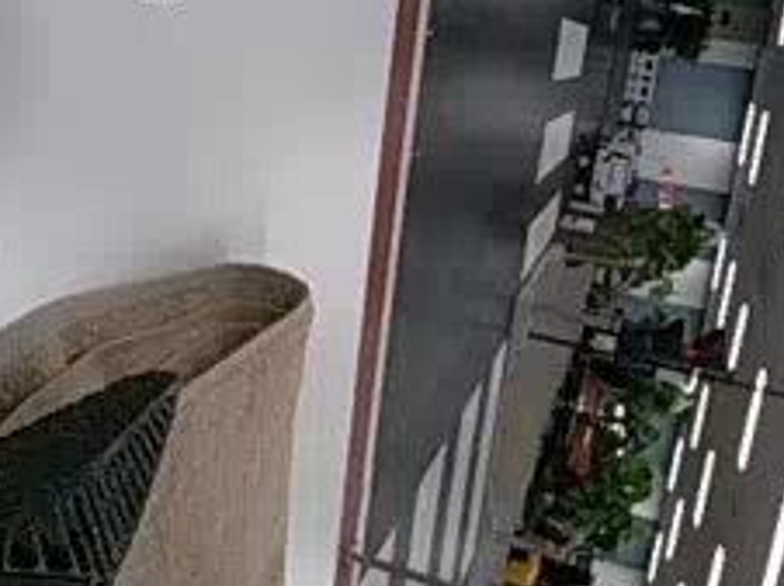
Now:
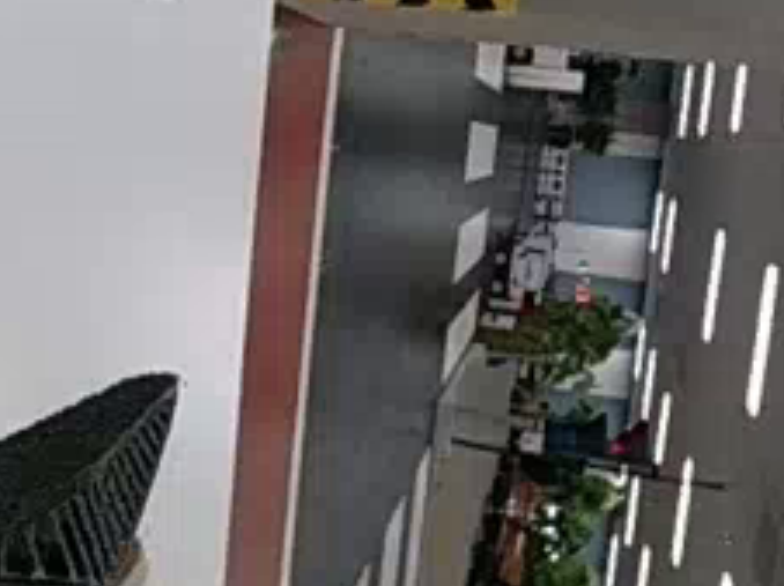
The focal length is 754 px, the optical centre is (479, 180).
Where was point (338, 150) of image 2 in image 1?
[431, 36]
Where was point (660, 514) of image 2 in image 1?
[729, 420]
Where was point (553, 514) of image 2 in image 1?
[621, 413]
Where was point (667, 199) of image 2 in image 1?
[759, 111]
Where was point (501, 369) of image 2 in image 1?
[578, 270]
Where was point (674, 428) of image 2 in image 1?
[751, 337]
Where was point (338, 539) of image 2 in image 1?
[419, 413]
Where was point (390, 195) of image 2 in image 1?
[480, 87]
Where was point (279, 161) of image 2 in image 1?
hidden
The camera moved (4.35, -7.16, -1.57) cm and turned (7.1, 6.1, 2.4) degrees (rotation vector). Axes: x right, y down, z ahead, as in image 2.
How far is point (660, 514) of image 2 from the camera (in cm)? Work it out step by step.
Same point in image 1: (729, 420)
Lens distortion: small
With the camera's turn undone = (729, 420) rotated by (-7.1, -6.1, -2.4) degrees = (664, 509)
Parallax in y = 509 - 514 = -5 px, too small to triangulate
Depth by eye ~ 871.9 cm
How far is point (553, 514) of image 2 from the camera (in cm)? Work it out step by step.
Same point in image 1: (621, 413)
Lens distortion: small
With the camera's turn undone = (621, 413) rotated by (-7.1, -6.1, -2.4) degrees = (556, 511)
Parallax in x = 556 - 553 = 3 px, too small to triangulate
Depth by eye ~ 1119.7 cm
